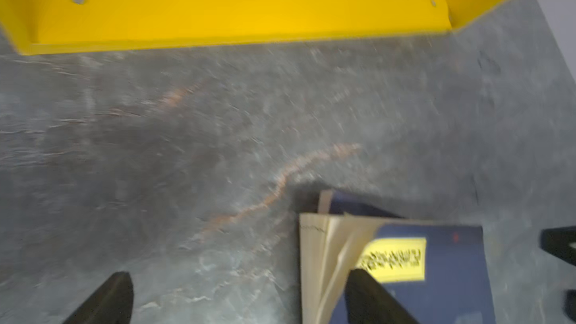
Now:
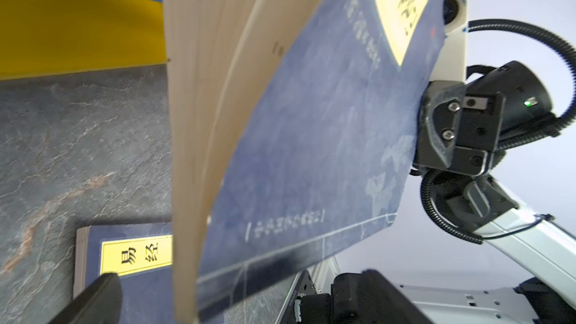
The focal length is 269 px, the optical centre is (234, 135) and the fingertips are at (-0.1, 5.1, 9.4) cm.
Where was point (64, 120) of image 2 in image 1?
[320, 82]
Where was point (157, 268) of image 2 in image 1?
[406, 280]
